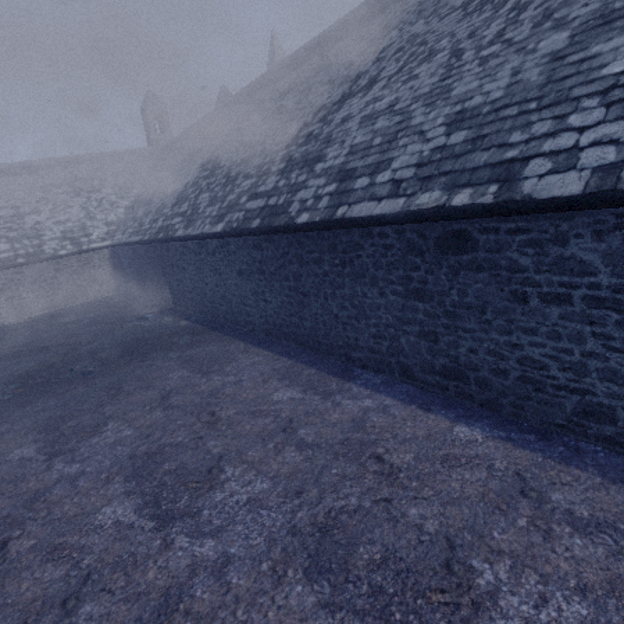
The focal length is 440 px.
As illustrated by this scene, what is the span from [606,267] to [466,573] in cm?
321

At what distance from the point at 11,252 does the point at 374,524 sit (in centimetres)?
2498

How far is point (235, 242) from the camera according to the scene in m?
11.6

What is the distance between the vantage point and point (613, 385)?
16.4 feet

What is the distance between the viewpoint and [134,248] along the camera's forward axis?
2101cm

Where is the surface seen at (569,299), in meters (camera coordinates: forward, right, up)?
(5.05, 2.82, 0.17)

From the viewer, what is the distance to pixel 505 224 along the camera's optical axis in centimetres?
537

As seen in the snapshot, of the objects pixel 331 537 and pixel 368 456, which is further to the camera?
pixel 368 456

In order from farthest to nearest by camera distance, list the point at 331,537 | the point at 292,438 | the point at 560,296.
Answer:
the point at 292,438
the point at 560,296
the point at 331,537

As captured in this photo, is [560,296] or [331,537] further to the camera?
[560,296]

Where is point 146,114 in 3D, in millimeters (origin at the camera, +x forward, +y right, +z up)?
(30887, -12118, 14521)

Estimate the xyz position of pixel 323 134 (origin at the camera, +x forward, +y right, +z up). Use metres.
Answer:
(10.16, 0.25, 4.22)

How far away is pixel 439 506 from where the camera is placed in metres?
4.89

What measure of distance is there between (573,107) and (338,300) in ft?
15.7

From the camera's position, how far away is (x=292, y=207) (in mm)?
9215

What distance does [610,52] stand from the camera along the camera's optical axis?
16.7 feet

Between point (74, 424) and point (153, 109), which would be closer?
point (74, 424)

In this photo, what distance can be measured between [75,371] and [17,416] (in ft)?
8.13

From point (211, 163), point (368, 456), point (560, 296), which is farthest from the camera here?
point (211, 163)

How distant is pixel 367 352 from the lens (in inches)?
328

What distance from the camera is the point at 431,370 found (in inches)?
281

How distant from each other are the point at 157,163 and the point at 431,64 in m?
24.5

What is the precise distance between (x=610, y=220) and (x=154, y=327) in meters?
13.8
